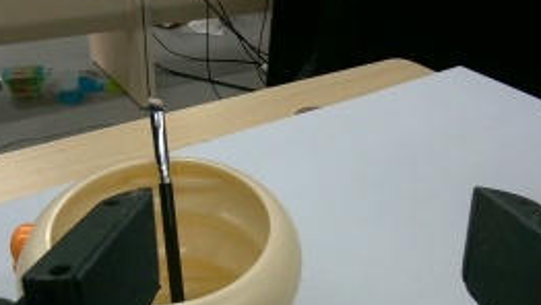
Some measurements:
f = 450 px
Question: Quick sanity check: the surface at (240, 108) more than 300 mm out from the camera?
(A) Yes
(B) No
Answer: (A)

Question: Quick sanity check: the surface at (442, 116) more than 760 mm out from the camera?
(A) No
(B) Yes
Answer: (A)

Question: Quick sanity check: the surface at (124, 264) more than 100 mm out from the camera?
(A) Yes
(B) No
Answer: (B)

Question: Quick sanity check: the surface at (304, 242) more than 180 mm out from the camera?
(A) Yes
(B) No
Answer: (A)

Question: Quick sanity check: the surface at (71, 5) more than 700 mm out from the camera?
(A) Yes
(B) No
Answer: (A)

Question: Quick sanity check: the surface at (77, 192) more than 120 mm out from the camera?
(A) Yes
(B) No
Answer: (A)

